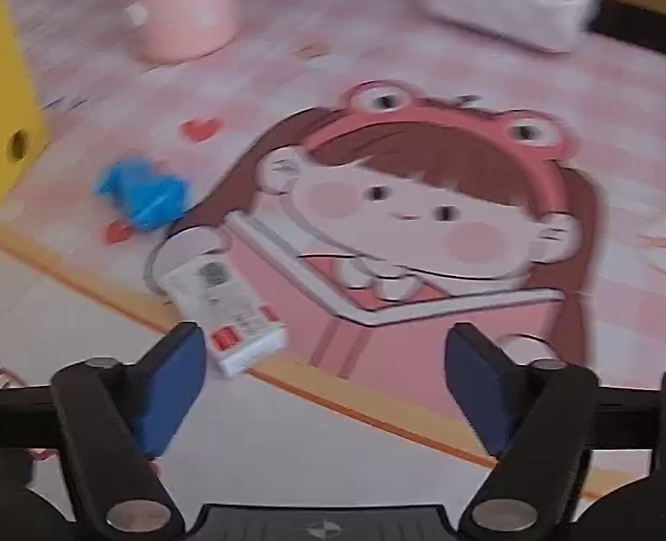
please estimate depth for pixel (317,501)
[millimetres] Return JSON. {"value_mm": 215}
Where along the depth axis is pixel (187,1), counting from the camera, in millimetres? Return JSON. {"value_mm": 379}
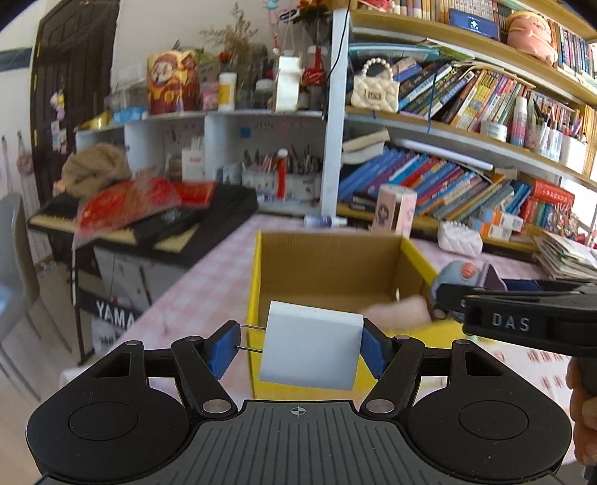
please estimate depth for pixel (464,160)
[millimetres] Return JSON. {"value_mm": 667}
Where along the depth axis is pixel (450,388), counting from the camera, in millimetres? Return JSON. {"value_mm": 62}
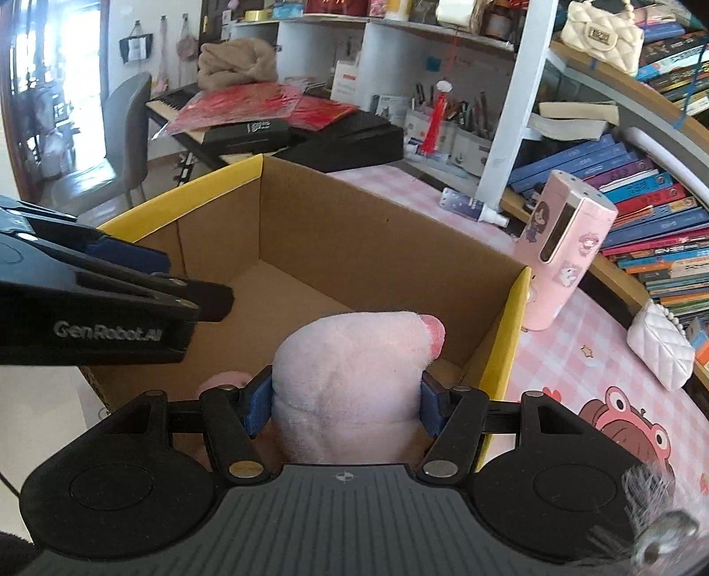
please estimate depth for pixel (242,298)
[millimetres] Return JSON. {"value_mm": 298}
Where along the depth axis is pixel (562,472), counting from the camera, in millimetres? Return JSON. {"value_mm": 47}
